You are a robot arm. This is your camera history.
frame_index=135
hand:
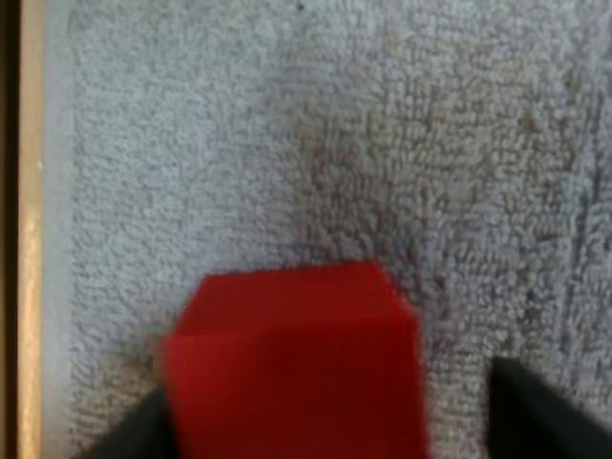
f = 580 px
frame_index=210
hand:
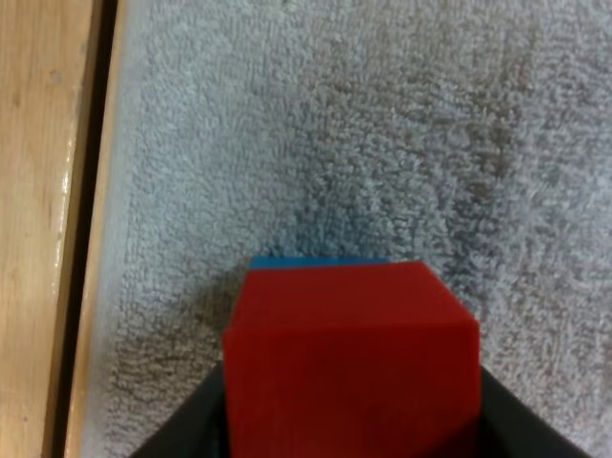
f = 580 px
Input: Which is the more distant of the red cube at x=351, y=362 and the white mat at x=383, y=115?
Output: The white mat.
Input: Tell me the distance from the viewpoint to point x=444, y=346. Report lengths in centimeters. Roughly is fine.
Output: About 8 centimeters.
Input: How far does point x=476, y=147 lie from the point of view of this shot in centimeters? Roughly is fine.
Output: About 17 centimeters.
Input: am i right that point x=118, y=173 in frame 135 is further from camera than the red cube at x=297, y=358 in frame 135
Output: Yep.
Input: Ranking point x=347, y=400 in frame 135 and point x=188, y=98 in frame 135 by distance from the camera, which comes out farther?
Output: Point x=188, y=98 in frame 135.
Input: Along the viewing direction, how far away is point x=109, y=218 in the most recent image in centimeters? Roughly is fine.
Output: About 17 centimeters.
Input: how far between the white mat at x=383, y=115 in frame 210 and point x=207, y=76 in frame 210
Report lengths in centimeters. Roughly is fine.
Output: About 5 centimeters.
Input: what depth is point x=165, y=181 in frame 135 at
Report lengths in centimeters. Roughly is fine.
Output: About 12 centimeters.
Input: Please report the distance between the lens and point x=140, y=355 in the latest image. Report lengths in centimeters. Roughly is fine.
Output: About 17 centimeters.
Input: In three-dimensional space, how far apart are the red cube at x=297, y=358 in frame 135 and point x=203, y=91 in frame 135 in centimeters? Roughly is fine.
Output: About 6 centimeters.
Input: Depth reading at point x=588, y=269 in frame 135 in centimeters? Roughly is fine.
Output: About 13 centimeters.
